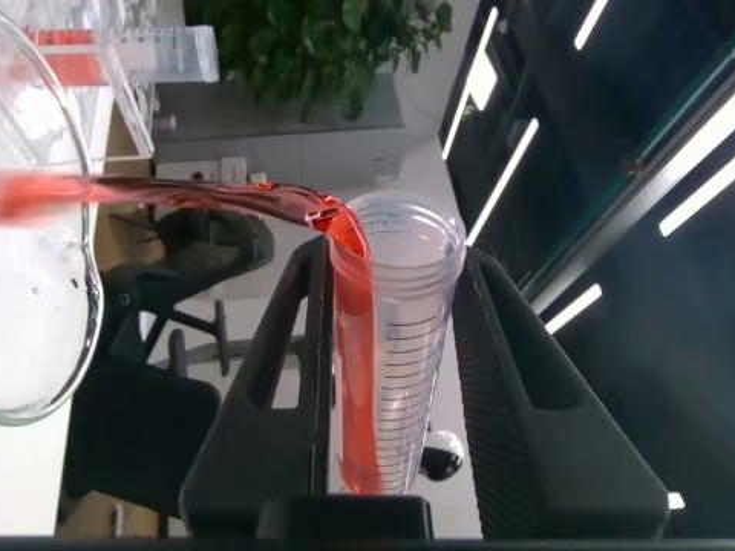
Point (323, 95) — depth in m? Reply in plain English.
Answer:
Looking through the camera, point (323, 95) is about 3.07 metres away.
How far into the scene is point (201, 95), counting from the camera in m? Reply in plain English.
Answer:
The distance from the camera to point (201, 95) is 3.24 metres.
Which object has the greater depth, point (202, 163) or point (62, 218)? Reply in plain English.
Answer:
Comparing point (62, 218) and point (202, 163), the more distant object is point (202, 163).
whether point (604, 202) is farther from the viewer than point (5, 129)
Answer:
Yes
